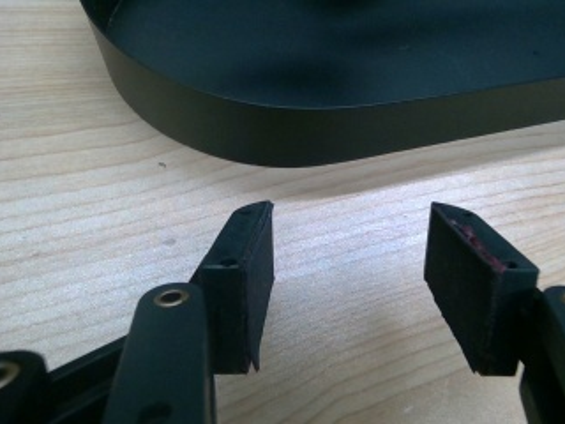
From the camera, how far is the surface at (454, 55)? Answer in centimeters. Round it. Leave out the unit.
18
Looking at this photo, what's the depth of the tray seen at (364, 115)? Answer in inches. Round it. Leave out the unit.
5
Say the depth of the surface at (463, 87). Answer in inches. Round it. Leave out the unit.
7
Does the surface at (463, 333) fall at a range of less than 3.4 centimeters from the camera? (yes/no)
no
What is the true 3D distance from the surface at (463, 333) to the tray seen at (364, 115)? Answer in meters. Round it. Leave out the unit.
0.07
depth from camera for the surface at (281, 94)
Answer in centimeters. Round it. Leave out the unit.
16
